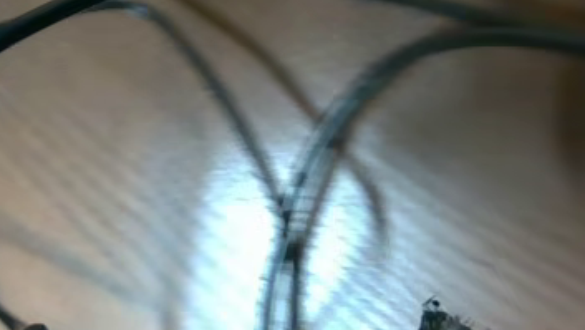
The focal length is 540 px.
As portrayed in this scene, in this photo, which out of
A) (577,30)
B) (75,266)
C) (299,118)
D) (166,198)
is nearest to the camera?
(577,30)

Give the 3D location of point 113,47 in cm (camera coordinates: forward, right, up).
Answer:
(17.4, -6.0, 3.9)

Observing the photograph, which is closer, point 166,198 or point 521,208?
point 521,208

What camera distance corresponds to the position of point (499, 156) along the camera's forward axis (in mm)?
138

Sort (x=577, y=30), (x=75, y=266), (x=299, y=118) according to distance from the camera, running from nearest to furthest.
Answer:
(x=577, y=30) < (x=299, y=118) < (x=75, y=266)

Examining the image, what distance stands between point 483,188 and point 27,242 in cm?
17.1

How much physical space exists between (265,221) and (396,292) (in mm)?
43

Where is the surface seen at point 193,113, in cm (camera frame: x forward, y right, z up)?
(16.7, -3.2, 1.6)

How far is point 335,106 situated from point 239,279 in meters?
0.064

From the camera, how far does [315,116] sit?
0.153 m

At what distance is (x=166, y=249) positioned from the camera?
0.181 metres

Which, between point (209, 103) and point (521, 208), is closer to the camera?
point (521, 208)

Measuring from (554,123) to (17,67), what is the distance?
175mm

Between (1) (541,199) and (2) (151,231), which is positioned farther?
(2) (151,231)

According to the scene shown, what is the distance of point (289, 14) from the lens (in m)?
0.150

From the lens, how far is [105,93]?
0.178m

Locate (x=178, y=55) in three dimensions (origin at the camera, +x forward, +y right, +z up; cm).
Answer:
(16.5, -3.6, 3.4)

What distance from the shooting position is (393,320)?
15.5 cm

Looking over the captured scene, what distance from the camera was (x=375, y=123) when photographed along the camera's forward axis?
147 millimetres

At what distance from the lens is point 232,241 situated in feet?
0.559

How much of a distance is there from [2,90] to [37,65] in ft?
0.073

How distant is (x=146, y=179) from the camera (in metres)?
0.179

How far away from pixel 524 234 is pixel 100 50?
138mm
